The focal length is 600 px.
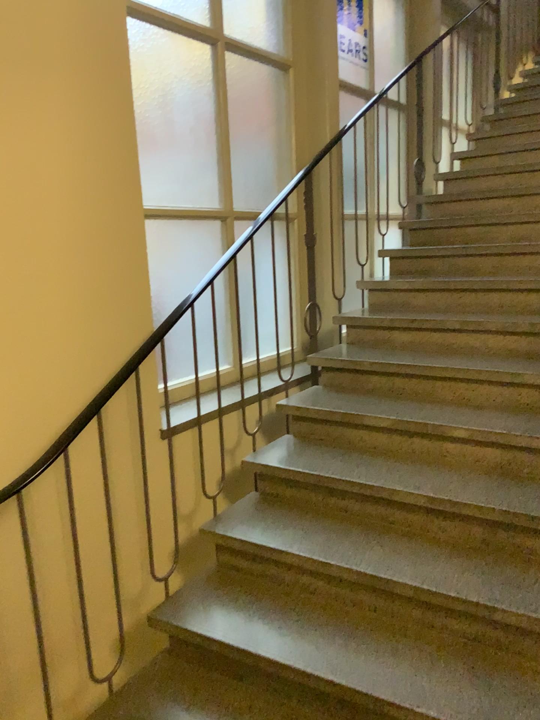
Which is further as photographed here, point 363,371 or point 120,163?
point 363,371

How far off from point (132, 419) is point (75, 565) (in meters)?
0.55

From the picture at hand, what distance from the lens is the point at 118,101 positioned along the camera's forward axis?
84.5 inches

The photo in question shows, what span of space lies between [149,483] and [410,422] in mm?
1099

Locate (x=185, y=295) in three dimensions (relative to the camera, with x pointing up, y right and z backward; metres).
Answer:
(0.27, -0.39, -2.80)

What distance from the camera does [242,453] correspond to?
9.64 ft

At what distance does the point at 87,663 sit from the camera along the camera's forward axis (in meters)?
1.82

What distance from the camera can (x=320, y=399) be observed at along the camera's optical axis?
109 inches

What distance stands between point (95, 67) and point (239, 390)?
138cm

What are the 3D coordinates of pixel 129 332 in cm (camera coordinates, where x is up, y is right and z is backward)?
(8, -54, -231)

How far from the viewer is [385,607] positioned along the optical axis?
6.32ft

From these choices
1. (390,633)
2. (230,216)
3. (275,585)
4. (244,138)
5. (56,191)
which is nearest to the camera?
(390,633)

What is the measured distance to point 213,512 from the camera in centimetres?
281

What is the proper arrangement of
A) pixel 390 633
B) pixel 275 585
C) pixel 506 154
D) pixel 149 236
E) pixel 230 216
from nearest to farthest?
pixel 390 633 < pixel 275 585 < pixel 149 236 < pixel 230 216 < pixel 506 154

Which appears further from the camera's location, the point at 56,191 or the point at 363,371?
the point at 363,371

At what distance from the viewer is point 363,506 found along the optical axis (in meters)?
2.30

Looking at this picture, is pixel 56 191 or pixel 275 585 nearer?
pixel 56 191

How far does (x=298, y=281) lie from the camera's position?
9.91 feet

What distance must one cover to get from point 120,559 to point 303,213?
6.06ft

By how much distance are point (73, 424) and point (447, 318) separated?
1958 millimetres

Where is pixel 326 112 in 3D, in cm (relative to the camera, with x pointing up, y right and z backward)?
(141, 34, -350)

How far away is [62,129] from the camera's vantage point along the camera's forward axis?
1980mm

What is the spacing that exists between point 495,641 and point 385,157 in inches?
131
